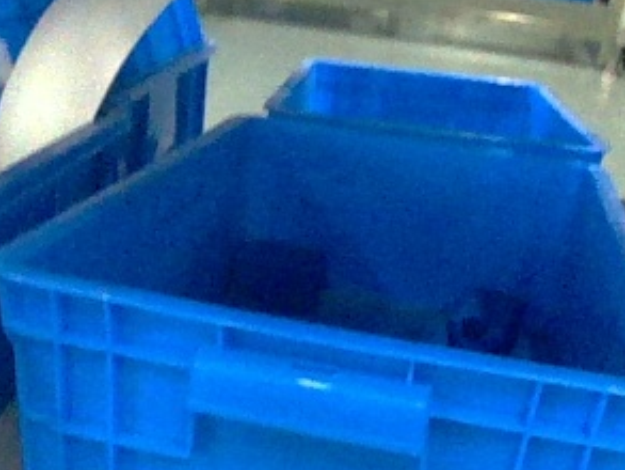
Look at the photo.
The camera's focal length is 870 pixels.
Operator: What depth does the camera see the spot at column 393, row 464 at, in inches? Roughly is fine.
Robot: 15
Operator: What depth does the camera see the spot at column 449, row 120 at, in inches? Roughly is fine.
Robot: 44
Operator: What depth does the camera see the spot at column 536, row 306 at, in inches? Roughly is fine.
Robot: 29
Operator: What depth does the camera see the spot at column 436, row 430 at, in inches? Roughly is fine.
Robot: 14
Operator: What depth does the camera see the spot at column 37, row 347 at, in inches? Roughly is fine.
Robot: 16
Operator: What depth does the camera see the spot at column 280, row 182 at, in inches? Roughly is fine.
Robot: 31
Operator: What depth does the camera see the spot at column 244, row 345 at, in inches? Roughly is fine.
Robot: 15
